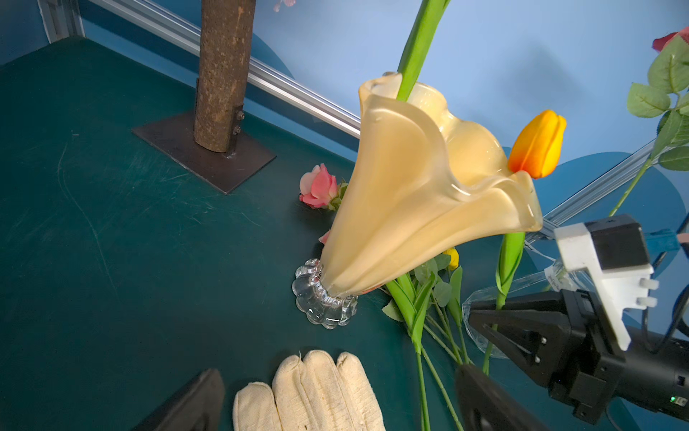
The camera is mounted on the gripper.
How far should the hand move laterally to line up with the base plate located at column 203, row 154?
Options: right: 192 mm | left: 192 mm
left: 192 mm

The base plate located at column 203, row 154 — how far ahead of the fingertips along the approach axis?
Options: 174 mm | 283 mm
283 mm

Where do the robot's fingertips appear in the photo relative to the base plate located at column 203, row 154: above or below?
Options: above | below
below

